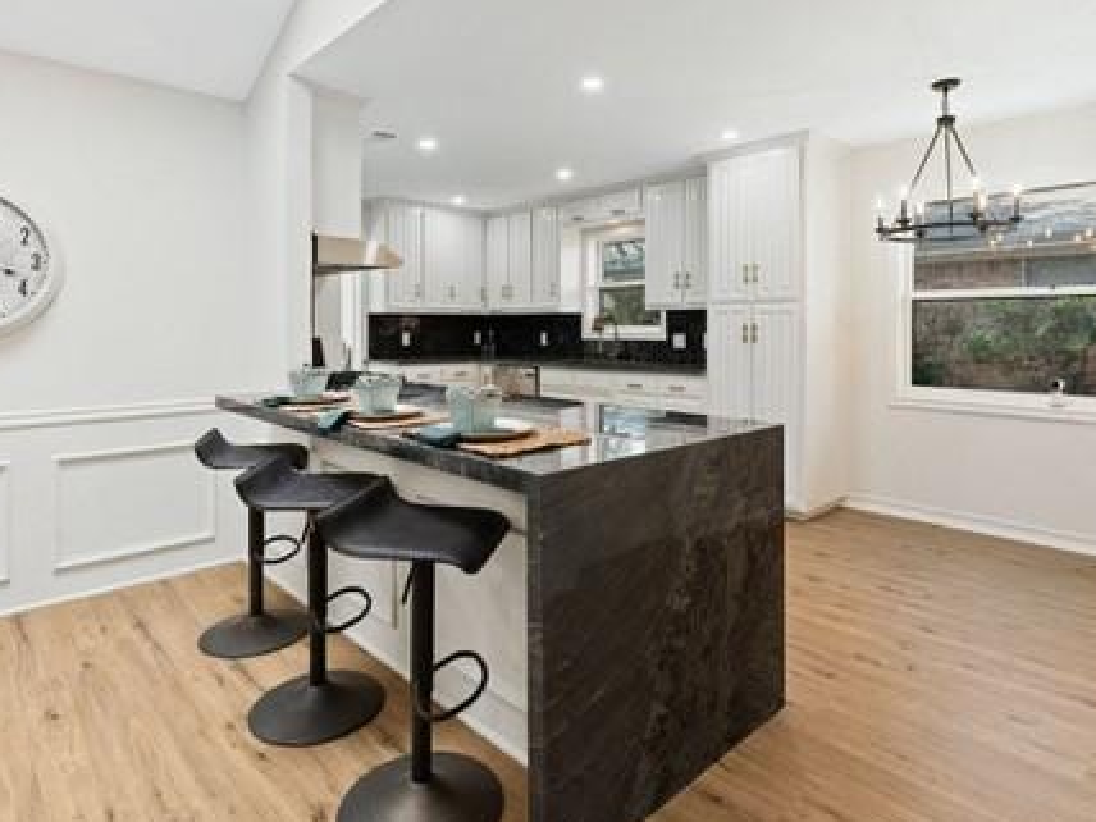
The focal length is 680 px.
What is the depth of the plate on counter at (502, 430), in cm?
197.0
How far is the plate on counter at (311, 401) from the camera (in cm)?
275.6
